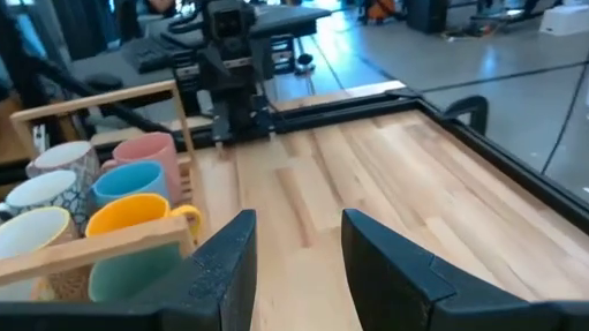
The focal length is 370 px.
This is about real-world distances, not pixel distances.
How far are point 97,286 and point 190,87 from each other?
0.32 metres

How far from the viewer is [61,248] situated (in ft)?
0.83

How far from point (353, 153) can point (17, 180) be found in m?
0.66

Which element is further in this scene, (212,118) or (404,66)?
(404,66)

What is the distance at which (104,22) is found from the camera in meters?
3.65

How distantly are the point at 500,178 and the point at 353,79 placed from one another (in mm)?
3059

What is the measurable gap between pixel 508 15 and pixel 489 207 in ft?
16.00

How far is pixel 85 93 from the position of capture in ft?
2.08

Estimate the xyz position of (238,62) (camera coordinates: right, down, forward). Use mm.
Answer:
(-82, -149, 541)

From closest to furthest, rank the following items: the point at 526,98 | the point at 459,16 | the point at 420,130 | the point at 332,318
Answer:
the point at 332,318
the point at 420,130
the point at 526,98
the point at 459,16

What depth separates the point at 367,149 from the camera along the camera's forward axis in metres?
0.67

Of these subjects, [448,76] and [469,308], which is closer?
[469,308]

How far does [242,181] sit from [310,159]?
0.13 meters

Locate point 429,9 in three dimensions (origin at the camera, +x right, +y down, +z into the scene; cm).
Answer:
(156.9, -181.8, 446.0)

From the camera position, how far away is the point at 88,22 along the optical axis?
3465 mm

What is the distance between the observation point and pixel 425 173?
0.59 metres

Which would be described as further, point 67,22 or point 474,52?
point 474,52

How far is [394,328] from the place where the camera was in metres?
0.08

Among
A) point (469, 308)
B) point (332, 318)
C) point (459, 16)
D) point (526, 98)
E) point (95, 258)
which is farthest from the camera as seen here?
point (459, 16)

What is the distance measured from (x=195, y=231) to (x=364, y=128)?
1.380 feet

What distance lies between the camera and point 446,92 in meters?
3.03

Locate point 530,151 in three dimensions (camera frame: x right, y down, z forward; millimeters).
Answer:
(1353, -80, 2241)

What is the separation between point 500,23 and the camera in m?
4.45
